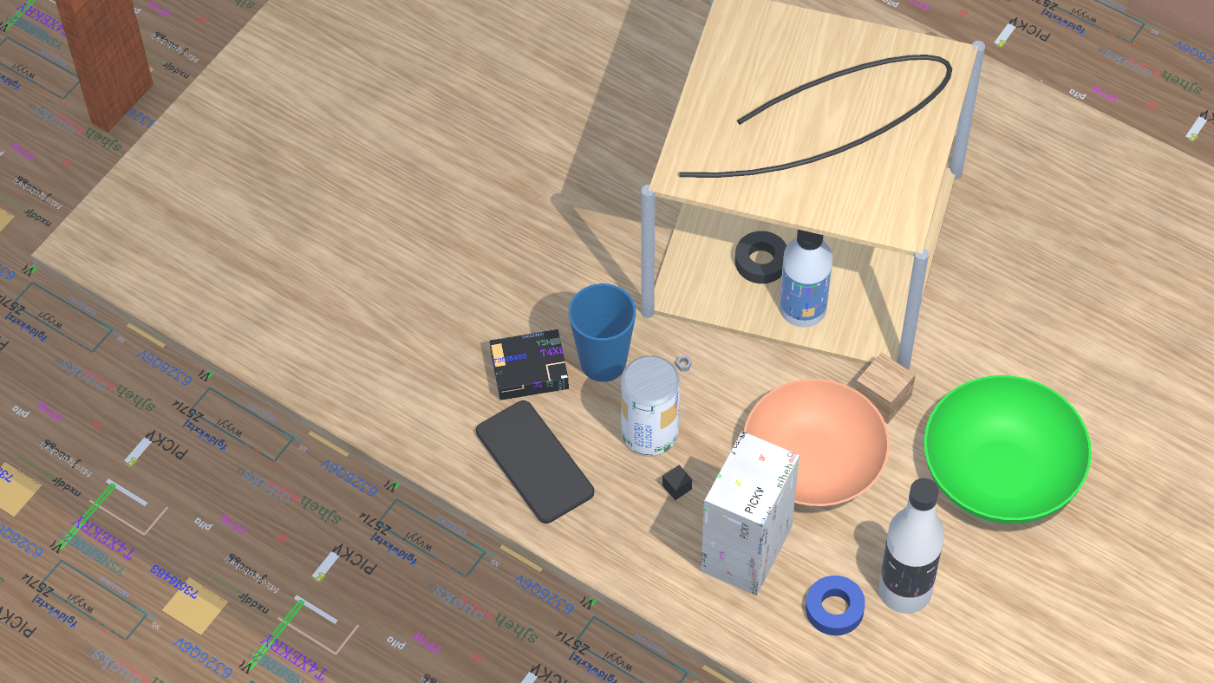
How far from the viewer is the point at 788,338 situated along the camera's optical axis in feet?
10.163

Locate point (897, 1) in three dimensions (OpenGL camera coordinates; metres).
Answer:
(0.485, 0.569, -4.376)

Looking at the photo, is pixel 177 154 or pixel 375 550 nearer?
pixel 177 154

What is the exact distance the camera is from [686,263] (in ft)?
10.351

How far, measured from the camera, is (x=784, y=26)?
303.4cm

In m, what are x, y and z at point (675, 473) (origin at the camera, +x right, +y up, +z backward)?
(0.078, -0.151, -2.985)

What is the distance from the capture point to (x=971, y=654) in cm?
288.8

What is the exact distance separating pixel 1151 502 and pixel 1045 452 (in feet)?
0.433

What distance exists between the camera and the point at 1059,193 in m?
3.214

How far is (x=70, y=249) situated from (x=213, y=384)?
830 millimetres

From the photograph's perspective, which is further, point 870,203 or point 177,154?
point 177,154

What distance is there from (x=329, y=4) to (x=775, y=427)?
847mm

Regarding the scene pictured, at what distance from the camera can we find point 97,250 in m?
3.184

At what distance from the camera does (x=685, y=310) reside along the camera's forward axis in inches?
122.83

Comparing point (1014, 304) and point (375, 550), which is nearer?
point (1014, 304)

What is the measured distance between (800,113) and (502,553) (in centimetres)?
110.4

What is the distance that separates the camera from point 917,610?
2.915 meters
